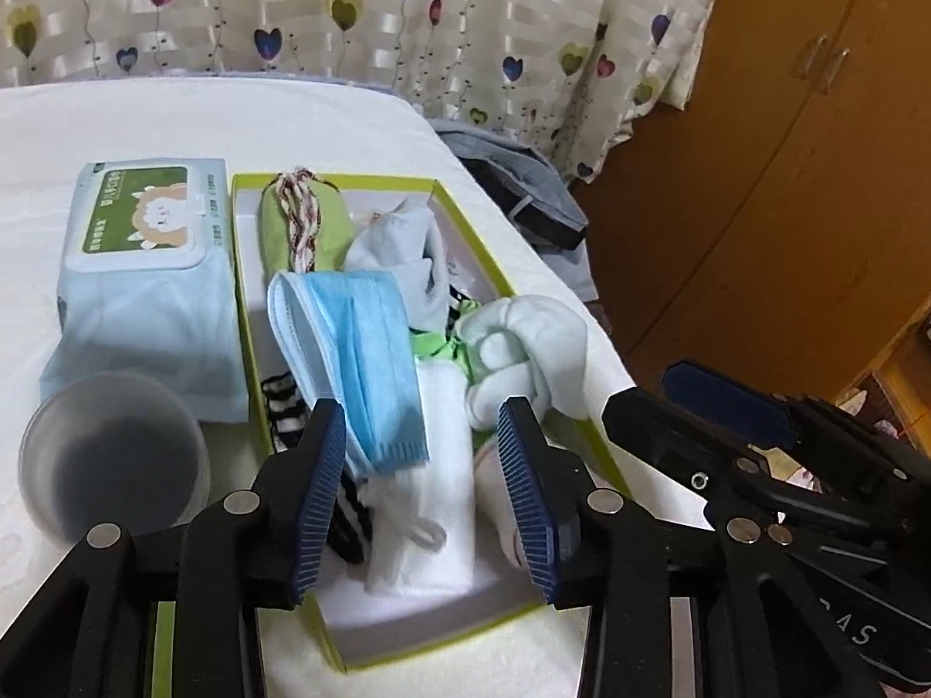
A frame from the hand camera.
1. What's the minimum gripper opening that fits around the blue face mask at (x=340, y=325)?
0.045 m
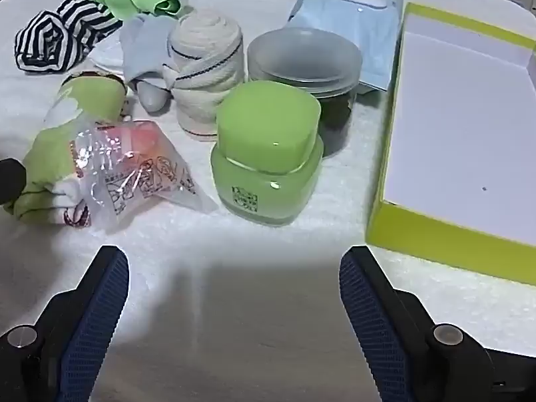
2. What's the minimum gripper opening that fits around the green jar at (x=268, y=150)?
0.052 m
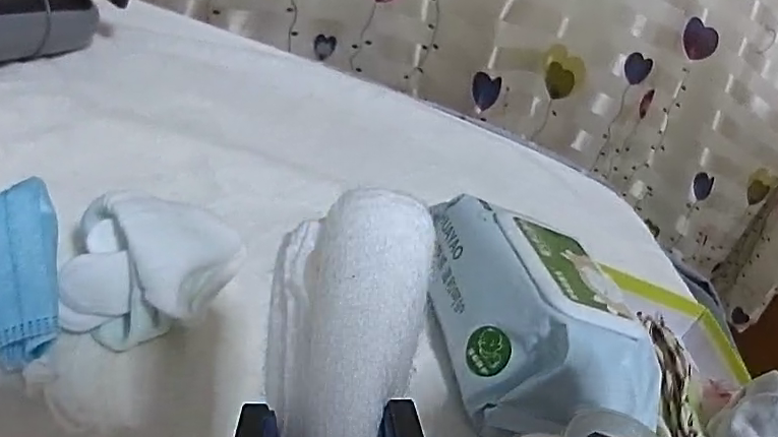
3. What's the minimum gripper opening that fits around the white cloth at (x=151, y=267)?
0.056 m
